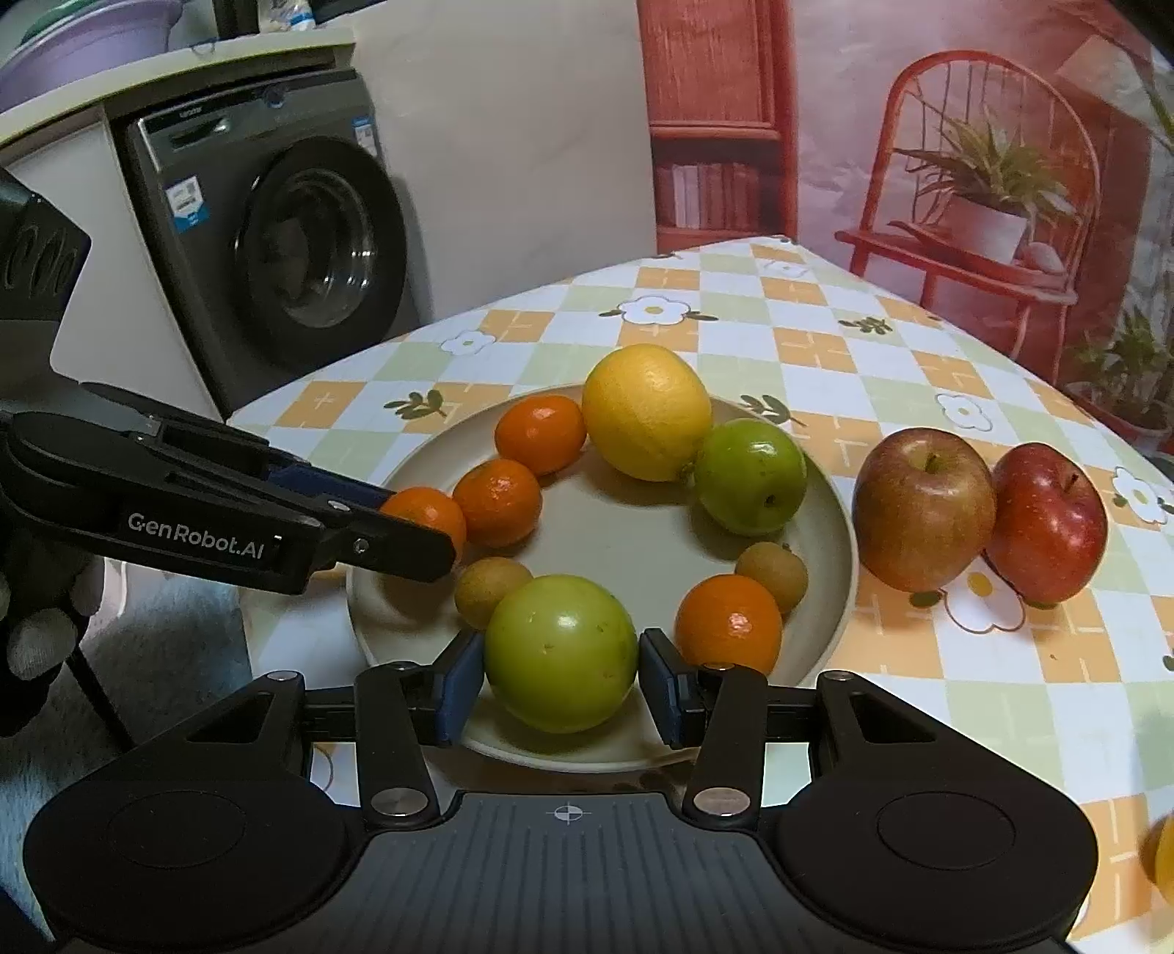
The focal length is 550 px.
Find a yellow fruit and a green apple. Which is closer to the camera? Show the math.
Yellow fruit: pixel (646, 405), depth ~ 22.4 cm
Green apple: pixel (752, 472), depth ~ 19.8 cm
Depths: 19.8 < 22.4
Closer to the camera: green apple
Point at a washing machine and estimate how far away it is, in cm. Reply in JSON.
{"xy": [263, 194], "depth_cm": 69.8}
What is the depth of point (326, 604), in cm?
22.5
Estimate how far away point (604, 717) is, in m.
0.133
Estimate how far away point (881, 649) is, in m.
0.180
